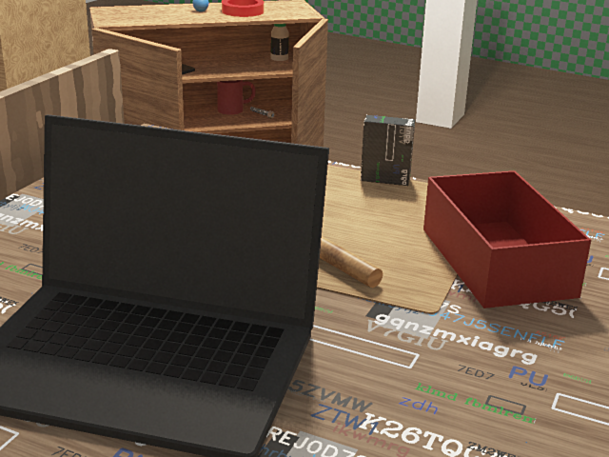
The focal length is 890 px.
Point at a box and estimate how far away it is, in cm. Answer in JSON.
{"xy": [387, 149], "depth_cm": 130.1}
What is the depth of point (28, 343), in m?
0.92
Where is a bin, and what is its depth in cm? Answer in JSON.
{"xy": [505, 225], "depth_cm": 120.5}
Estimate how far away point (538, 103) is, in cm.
377.3
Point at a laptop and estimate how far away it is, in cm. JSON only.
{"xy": [167, 286], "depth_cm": 98.6}
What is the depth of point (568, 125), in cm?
354.2
